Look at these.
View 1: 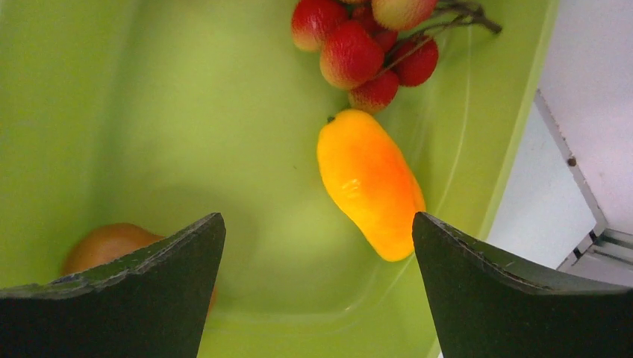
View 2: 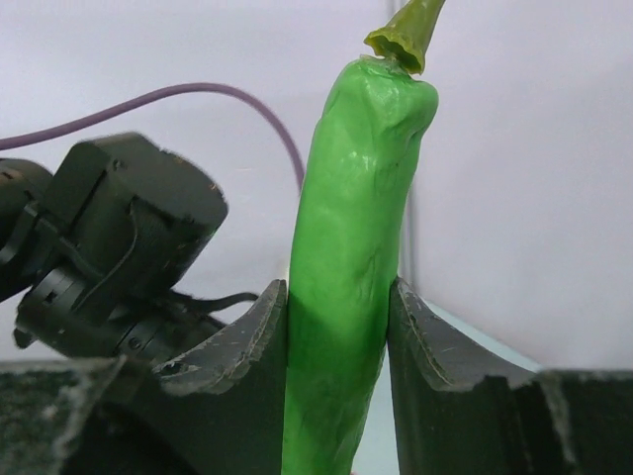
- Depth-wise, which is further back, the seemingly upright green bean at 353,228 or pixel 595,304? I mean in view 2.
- Pixel 595,304 is the more distant one.
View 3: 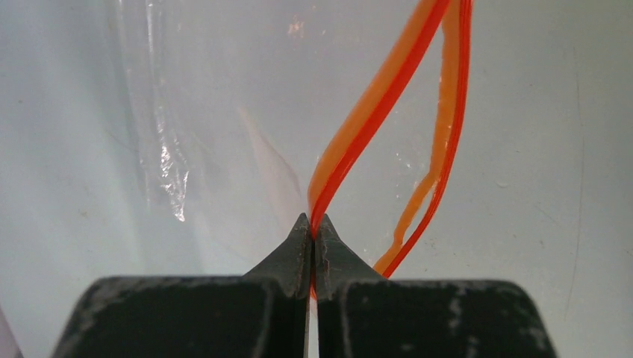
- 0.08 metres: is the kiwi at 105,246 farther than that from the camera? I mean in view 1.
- yes
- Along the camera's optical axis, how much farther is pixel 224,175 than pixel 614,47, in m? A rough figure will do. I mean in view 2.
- About 0.25 metres further away.
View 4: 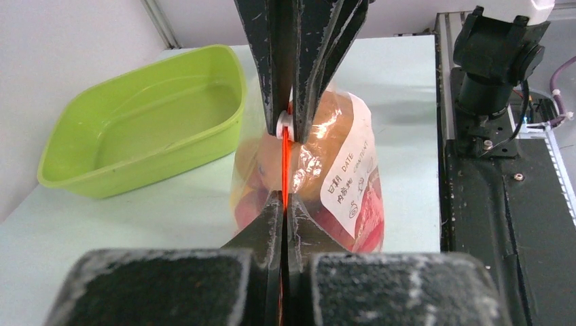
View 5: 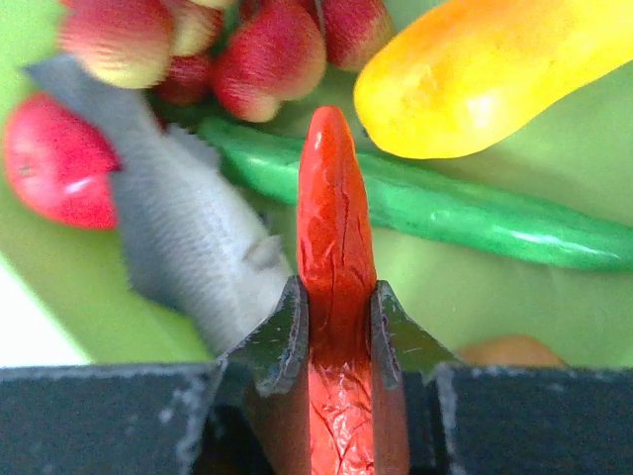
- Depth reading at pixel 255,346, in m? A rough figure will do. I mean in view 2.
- Close to 0.09 metres.
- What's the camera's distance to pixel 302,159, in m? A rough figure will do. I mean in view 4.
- 0.16 metres from the camera.
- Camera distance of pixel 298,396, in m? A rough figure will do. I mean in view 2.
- The camera is 0.13 metres from pixel 298,396.
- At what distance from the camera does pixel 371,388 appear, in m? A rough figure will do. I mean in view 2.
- It's 0.14 metres away.
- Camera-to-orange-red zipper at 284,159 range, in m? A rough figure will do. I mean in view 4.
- 0.15 metres, roughly.
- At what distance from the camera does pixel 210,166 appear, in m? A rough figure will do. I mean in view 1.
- It's about 0.23 metres away.
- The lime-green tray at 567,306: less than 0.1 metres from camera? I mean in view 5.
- no
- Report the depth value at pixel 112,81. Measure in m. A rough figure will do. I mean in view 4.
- The depth is 0.60 metres.
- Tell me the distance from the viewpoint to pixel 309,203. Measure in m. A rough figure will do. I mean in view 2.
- The camera is 0.12 metres from pixel 309,203.
